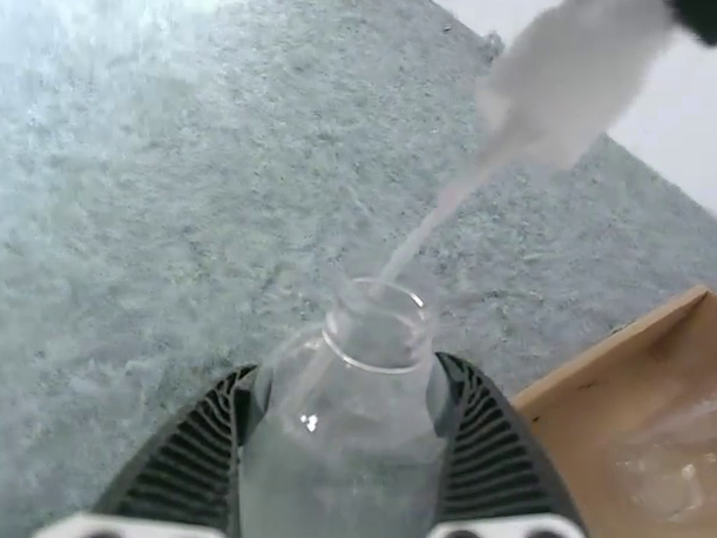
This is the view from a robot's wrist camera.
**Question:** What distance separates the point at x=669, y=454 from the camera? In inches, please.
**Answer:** I'd say 9.9 inches.

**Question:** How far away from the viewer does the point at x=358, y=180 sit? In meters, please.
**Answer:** I'd estimate 0.334 meters.

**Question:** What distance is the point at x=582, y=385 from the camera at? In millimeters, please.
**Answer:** Roughly 253 millimeters.

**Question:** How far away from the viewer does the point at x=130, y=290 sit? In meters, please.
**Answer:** Roughly 0.249 meters from the viewpoint.

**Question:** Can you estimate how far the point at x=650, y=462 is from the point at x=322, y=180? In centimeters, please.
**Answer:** Around 23.0 centimeters, point to point.

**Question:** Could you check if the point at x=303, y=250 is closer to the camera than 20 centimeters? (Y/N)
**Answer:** N

